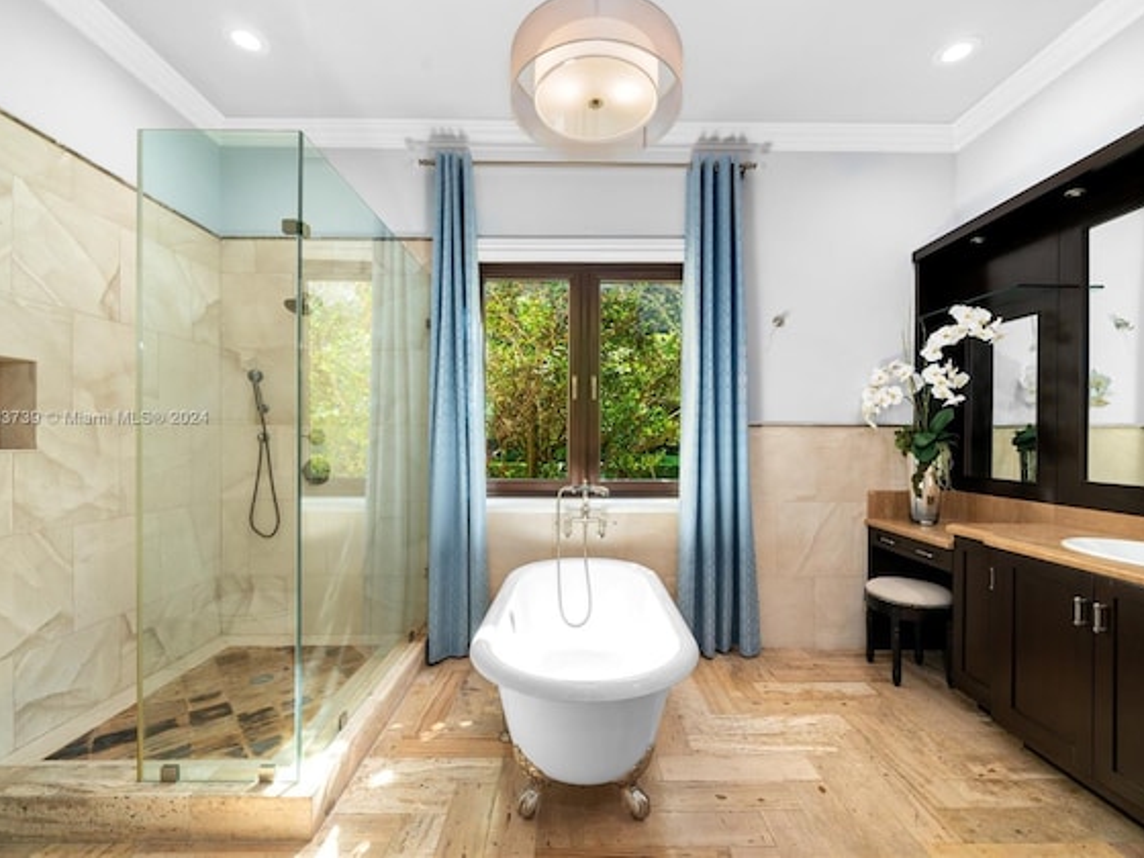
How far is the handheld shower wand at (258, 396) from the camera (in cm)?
187.5
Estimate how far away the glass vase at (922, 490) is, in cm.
281.2
